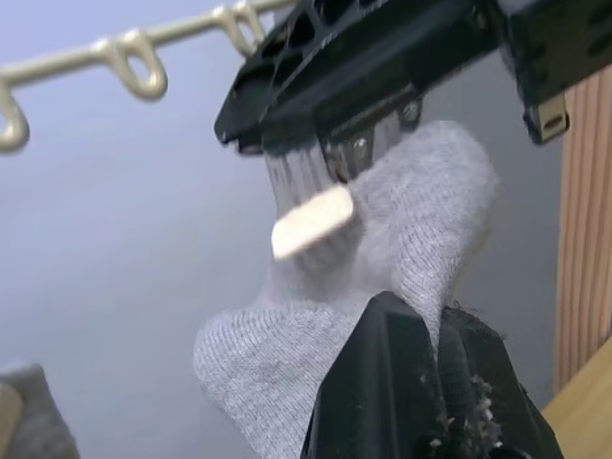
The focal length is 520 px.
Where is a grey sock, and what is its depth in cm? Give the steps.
Pixel: (265, 357)
Edges: (235, 422), (491, 166)
Apparent span = √((491 - 235)² + (422 - 166)²) = 362 px
Real span ≈ 7.7 cm
Depth = focal length · real span / apparent span = 520 · 7.7 / 362 = 11.1 cm
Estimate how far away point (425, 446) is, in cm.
6.1
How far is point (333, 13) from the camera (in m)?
0.115
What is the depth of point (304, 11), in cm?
11.5
